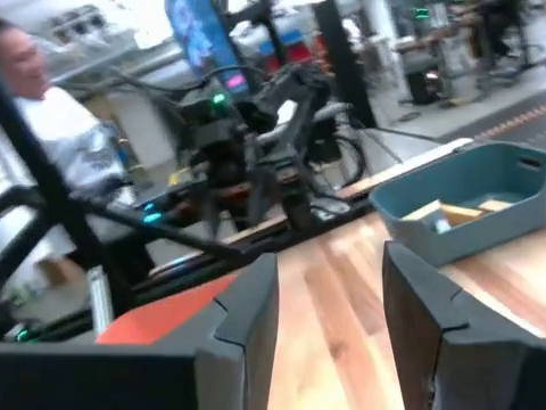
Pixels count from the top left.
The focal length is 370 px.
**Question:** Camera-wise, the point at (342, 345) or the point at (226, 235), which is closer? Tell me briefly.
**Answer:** The point at (342, 345) is in front.

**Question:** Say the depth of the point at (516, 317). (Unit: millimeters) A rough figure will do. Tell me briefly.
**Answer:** Maybe 345 mm.

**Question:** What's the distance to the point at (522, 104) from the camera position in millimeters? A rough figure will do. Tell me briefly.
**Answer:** Estimated at 3415 mm.

